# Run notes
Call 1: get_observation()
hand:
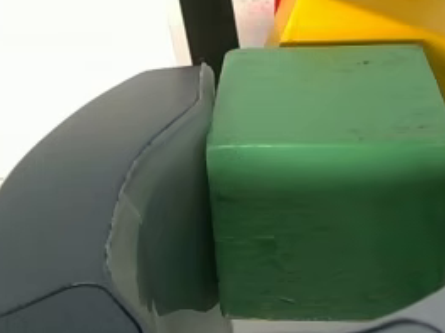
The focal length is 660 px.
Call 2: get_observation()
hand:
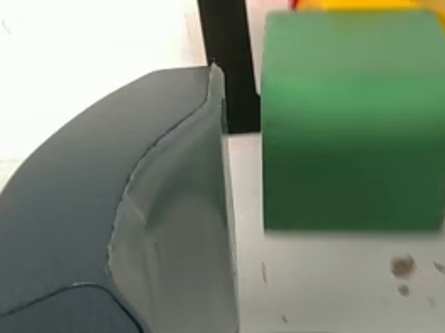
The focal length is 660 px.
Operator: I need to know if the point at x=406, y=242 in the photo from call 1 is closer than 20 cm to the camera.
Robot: yes
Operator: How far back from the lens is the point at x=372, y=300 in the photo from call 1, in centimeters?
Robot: Its depth is about 11.7 cm.
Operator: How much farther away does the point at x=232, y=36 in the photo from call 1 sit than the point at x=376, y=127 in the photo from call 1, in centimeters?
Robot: That's about 12.4 cm.
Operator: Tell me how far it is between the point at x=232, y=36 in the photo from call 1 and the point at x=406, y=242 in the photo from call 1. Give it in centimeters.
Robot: Roughly 13.6 cm in a straight line.
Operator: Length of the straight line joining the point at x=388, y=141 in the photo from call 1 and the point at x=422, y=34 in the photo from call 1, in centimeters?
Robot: Estimated: 4.3 cm.
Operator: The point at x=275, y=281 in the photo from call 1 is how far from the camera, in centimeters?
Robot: 11.7 cm or so.
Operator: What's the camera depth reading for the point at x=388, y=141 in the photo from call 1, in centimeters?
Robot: 10.3 cm.
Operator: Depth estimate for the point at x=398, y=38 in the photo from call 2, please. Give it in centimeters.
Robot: Depth: 14.2 cm.
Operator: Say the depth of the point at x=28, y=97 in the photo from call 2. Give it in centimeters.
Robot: 27.3 cm or so.
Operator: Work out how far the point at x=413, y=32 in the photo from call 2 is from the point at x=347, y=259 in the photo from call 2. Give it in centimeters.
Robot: 17.9 cm
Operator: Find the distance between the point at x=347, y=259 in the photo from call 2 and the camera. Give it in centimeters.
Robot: The point at x=347, y=259 in the photo from call 2 sits about 30.7 cm away.
